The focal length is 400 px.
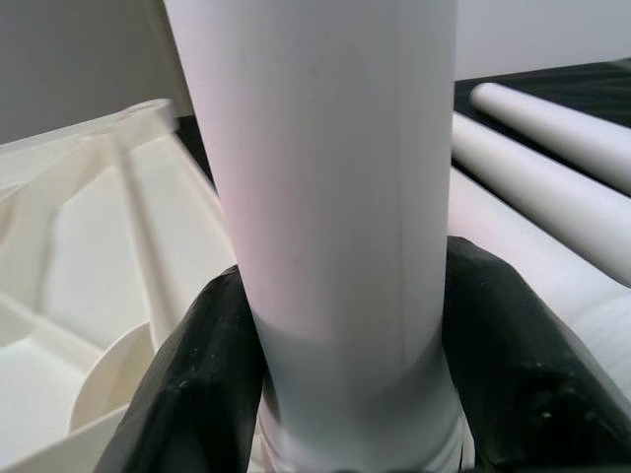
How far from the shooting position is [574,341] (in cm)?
6.0

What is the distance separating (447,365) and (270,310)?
3.5 centimetres

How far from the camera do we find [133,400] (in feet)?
0.202

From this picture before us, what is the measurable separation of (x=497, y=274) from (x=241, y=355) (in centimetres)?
4.5

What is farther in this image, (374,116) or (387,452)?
(387,452)

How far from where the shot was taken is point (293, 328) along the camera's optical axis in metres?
0.063

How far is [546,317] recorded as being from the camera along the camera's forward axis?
0.200 ft

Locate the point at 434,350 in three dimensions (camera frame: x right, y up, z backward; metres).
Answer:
(0.021, -0.021, -0.070)

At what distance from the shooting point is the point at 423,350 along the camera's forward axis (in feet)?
0.222

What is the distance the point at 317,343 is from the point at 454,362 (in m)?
0.025

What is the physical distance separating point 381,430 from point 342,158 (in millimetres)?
49

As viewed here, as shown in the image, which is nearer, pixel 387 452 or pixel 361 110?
pixel 361 110

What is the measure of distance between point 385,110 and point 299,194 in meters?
0.016

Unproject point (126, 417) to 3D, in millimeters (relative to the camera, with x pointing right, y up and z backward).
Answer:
(-28, -28, -60)

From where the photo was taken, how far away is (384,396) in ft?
0.222

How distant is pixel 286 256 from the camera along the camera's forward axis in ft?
0.189

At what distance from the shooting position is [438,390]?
73mm

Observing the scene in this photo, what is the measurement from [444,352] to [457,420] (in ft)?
0.055

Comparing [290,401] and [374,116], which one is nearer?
[374,116]

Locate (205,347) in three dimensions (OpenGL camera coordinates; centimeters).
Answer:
(-1.7, -1.8, -6.1)

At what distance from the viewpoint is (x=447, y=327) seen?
0.071 metres
